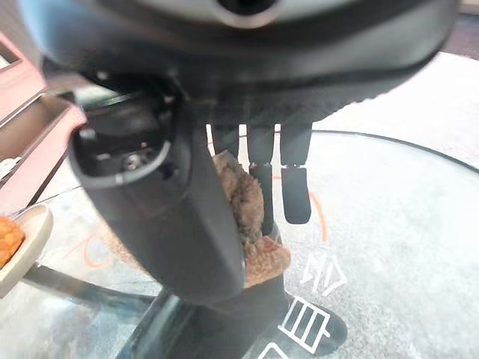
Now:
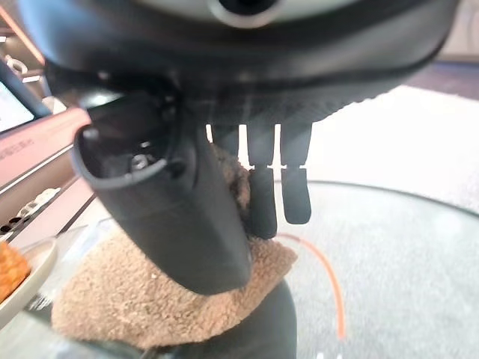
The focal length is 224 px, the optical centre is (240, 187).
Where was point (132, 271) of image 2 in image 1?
hidden
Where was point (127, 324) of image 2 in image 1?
hidden
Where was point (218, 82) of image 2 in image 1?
on the gripper
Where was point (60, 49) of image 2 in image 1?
on the gripper
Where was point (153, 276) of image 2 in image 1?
hidden
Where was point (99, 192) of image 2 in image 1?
on the gripper
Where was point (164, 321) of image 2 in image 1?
hidden
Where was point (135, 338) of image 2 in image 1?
hidden
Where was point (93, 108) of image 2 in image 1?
on the gripper
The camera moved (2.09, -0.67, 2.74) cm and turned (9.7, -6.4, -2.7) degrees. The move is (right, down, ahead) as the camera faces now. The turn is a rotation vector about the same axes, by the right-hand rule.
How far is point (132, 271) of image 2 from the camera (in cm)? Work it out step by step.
In image 1: hidden, so can't triangulate
Estimated depth ≈ 14.1 cm
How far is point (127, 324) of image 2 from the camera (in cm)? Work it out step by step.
In image 1: hidden, so can't triangulate
Estimated depth ≈ 13.2 cm
